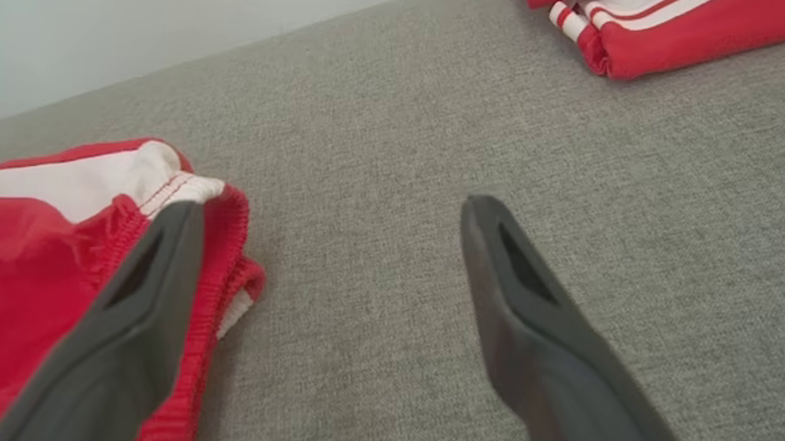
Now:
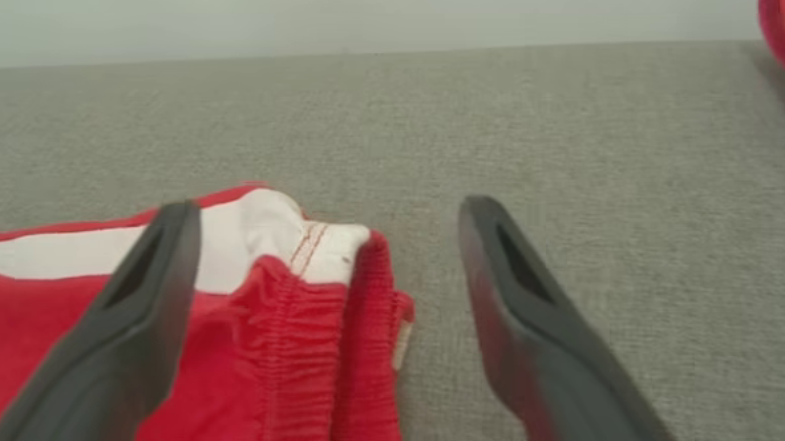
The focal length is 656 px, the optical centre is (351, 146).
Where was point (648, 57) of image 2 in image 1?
[413, 2]
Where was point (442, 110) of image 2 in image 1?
[227, 94]
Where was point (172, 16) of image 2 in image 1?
[3, 85]
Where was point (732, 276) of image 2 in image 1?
[461, 160]
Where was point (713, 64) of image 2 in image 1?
out of view
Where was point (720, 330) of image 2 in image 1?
[449, 206]
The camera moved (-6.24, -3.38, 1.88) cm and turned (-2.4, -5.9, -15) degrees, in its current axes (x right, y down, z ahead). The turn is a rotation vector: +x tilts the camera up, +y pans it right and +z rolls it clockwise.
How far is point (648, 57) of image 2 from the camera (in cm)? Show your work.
Match in image 1: (413, 2)
Lens distortion: small
Without the rotation = (413, 2) rotated by (2.4, 5.9, 15) degrees = (522, 1)
Shift in x = 522 - 648 = -126 px
Pixels from centre = 522 - 351 = 171 px
Depth = (focal length * move right - pixels from centre * move ahead) / shift = (656 * (-6.24) - 171 * 1.88) / (-126) = (-4093.44 - 321.48) / (-126) = -4414.92 / (-126) = 35.0 cm
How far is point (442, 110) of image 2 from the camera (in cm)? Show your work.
Match in image 1: (227, 94)
Lens distortion: small
Without the rotation = (227, 94) rotated by (2.4, 5.9, 15) degrees = (316, 46)
Shift in x = 316 - 442 = -126 px
Pixels from centre = 316 - 351 = -35 px
Depth = (focal length * move right - pixels from centre * move ahead) / shift = (656 * (-6.24) - (-35) * 1.88) / (-126) = (-4093.44 - (-65.8)) / (-126) = -4027.64 / (-126) = 32.0 cm
